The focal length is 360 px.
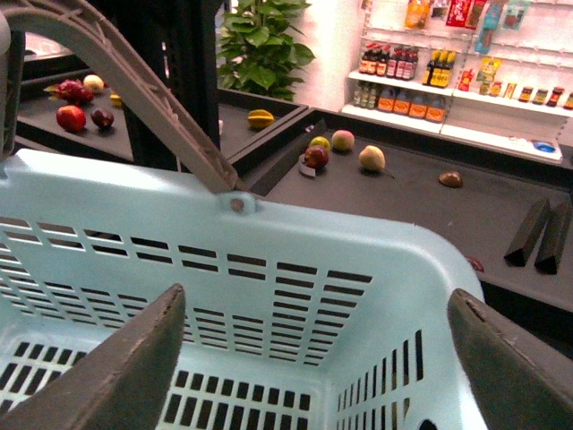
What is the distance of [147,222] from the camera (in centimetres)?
20.7

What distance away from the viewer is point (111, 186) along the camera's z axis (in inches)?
7.63

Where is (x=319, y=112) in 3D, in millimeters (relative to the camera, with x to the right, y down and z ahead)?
(138, -451, 1506)

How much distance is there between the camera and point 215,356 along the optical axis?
1.091 ft

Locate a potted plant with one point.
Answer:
(264, 44)

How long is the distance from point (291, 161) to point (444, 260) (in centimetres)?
107.3

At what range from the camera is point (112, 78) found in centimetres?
14.7

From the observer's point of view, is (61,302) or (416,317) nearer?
(416,317)

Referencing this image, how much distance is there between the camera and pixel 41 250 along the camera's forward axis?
0.245 m

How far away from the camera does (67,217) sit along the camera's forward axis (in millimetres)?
216

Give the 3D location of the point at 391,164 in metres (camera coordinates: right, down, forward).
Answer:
(0.376, -0.196, 1.274)

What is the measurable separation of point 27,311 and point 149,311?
1.078 ft

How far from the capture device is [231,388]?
323 mm

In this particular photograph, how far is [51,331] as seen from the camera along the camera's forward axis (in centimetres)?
34.3

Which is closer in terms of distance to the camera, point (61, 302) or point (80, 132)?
point (61, 302)

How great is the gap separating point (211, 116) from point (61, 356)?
58.8 cm

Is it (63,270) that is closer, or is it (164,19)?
(63,270)

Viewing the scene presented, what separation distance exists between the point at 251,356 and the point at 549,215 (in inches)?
42.56
